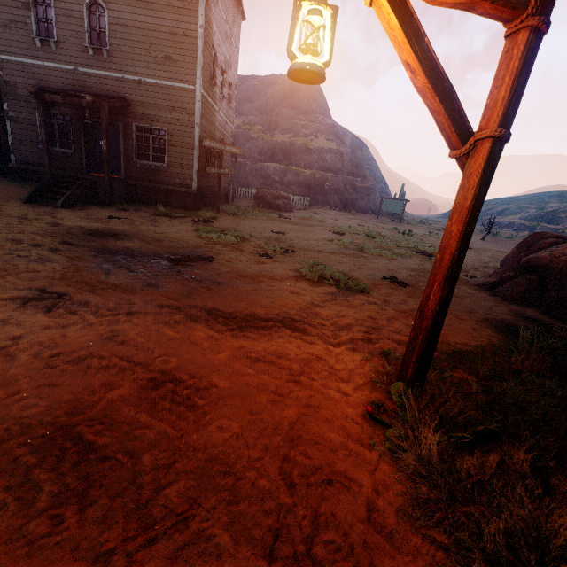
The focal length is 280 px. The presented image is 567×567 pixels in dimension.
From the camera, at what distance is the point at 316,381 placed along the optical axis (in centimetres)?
272

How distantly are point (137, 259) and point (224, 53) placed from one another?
14.6 meters

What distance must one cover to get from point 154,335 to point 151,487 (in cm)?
172

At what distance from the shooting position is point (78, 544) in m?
1.34

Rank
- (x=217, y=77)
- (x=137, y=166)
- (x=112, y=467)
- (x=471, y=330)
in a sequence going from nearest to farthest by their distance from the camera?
(x=112, y=467), (x=471, y=330), (x=137, y=166), (x=217, y=77)

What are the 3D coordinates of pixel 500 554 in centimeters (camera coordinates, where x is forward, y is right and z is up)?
(125, 95, -119)

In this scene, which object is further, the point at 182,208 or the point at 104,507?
the point at 182,208

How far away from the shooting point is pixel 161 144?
12422 millimetres

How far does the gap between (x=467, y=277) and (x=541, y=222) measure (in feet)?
111

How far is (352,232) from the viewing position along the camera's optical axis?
1433 centimetres

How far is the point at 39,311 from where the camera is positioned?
3232 millimetres

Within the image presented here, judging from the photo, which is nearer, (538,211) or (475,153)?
(475,153)

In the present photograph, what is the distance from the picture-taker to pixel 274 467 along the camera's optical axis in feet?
6.04

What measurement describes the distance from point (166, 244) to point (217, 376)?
5.25 meters

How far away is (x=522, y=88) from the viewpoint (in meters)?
1.89

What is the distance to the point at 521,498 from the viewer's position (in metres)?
1.66

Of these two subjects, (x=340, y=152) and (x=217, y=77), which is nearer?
(x=217, y=77)

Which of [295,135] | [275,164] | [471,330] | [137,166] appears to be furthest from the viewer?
[295,135]

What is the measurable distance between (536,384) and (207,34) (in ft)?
50.5

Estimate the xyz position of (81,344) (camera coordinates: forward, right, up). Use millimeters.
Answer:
(2781, -1986, -595)

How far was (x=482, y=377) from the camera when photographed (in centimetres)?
319

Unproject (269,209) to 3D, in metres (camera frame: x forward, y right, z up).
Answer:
(19.27, -0.93, 5.03)

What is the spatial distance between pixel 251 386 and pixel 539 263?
7052mm
